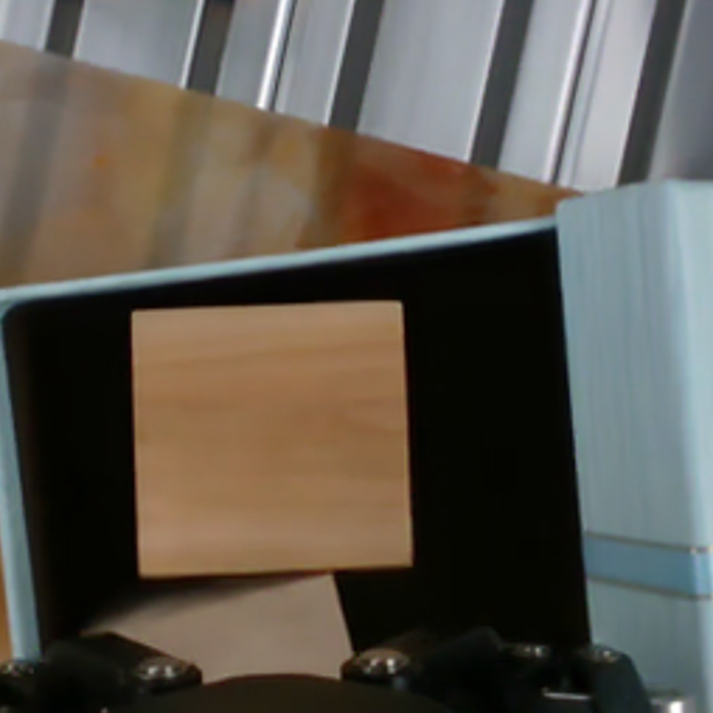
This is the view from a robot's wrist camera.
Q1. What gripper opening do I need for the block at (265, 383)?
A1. 59 mm

